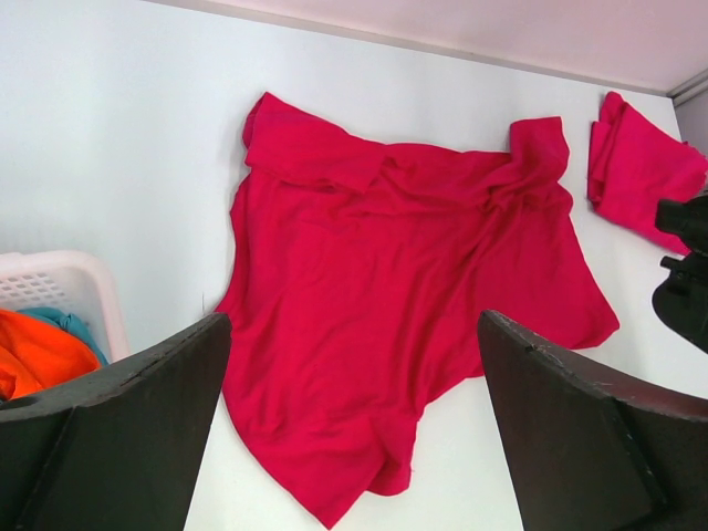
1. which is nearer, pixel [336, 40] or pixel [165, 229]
pixel [165, 229]
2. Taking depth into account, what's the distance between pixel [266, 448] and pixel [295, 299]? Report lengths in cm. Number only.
16.4
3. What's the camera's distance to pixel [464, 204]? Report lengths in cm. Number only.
60.1
